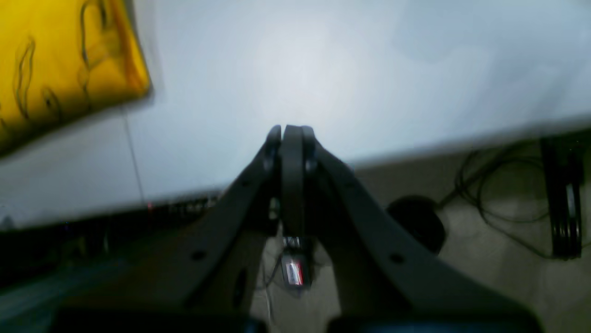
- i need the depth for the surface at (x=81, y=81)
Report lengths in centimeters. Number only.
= 19.2
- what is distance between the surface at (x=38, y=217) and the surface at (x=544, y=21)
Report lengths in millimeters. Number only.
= 421
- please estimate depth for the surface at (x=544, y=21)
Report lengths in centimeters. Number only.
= 14.3
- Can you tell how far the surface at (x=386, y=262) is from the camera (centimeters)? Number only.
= 5.5
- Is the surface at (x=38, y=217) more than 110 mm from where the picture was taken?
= Yes
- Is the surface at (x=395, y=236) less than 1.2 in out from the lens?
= No
